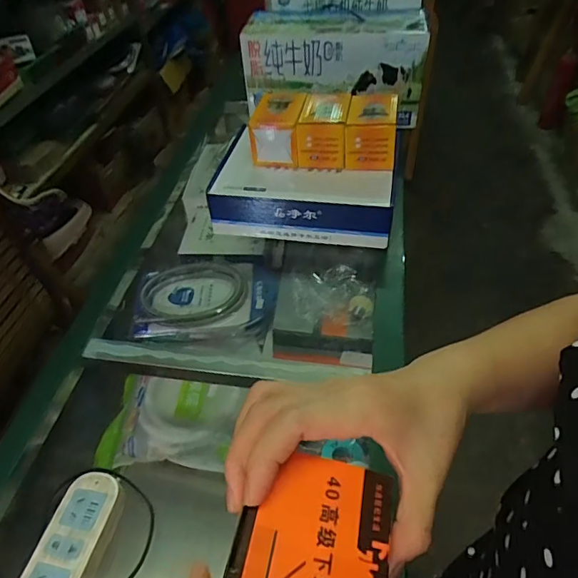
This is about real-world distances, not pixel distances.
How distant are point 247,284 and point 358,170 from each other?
0.282 m

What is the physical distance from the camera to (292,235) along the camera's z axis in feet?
2.353

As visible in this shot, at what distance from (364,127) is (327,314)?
28.5 cm

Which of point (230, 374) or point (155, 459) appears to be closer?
point (230, 374)

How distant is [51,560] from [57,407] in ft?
1.338

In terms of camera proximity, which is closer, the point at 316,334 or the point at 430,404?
the point at 430,404

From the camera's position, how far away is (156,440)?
28.65 inches

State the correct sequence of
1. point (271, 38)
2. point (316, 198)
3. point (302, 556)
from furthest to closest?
1. point (271, 38)
2. point (316, 198)
3. point (302, 556)

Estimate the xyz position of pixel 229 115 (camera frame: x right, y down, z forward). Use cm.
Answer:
(-14.9, -43.2, 115.4)

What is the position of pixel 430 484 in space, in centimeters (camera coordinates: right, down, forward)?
(7.0, 9.6, 22.7)

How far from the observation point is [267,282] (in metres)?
0.810

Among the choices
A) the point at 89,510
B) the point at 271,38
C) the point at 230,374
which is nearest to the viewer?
the point at 89,510

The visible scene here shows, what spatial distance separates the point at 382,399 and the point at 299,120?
0.566 meters

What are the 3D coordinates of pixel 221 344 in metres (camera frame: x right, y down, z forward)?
(-0.117, 0.096, 0.801)

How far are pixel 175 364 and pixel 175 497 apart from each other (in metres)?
0.288

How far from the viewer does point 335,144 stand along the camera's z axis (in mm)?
703

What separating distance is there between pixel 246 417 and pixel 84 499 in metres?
0.298

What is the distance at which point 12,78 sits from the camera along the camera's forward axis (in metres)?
1.693

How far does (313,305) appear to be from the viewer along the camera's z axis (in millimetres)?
731

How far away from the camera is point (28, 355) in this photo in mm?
1333

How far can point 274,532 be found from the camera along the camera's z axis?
205 millimetres

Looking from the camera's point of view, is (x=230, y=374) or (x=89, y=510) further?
(x=230, y=374)

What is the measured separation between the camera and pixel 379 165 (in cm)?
70.7
